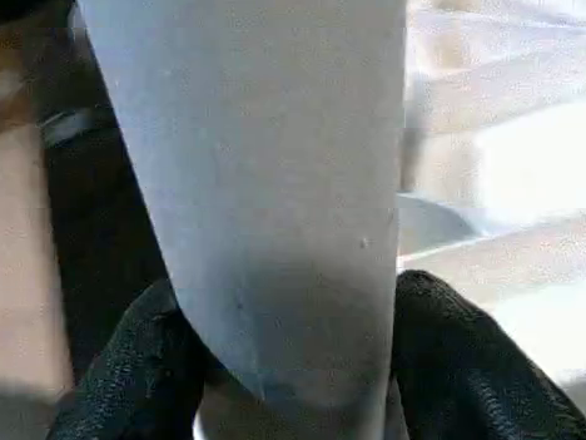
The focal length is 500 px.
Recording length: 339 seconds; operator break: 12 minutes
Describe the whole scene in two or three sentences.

A large, smooth grey object with a rounded lower edge fills the middle of the view. Two dark, textured pads are at the bottom corners. The background is blurry, with tan and dark areas on the left and bright white and beige shapes on the right.

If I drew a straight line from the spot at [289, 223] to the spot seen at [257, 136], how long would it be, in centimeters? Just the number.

1.2

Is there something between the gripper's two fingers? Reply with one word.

Yes

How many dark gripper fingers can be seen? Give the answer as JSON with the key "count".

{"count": 2}

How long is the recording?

339 seconds

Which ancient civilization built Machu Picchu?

The Inca

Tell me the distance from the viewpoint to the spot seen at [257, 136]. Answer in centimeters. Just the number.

5.6

